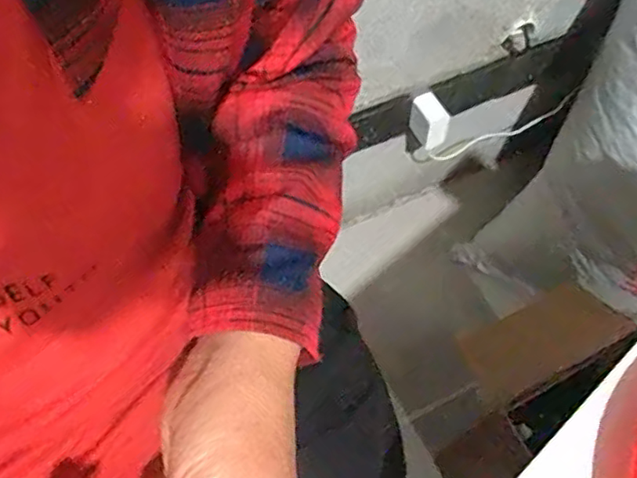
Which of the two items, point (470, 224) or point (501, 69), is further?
point (470, 224)

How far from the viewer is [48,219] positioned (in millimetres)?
218

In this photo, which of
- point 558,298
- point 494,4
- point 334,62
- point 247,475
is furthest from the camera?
point 558,298

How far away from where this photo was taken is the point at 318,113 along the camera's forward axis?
1.092 ft

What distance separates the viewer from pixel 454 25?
0.688 meters

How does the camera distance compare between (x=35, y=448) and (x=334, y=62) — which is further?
(x=334, y=62)

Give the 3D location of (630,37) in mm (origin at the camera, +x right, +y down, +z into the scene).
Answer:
(339, -220, 672)

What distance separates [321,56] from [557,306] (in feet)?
2.038

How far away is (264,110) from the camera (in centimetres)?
32.4

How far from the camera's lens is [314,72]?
341 millimetres

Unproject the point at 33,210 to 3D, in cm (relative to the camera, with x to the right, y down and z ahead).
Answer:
(-9.9, -1.0, 21.4)

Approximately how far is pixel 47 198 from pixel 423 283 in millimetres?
821

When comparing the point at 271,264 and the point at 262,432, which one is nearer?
the point at 262,432

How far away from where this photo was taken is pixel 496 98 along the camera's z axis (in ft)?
2.891

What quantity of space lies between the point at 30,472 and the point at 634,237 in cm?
68.9

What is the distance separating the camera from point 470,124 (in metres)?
0.924

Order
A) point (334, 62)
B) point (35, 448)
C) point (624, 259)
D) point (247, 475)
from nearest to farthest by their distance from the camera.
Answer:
point (247, 475) → point (35, 448) → point (334, 62) → point (624, 259)

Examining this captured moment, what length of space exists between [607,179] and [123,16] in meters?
0.682

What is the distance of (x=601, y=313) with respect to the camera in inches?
31.22

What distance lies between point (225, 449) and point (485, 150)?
33.13 inches

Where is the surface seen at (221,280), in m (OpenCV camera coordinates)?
(-0.044, 0.019, 0.280)

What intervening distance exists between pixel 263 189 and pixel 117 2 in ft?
0.430

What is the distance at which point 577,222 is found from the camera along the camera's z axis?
31.34 inches
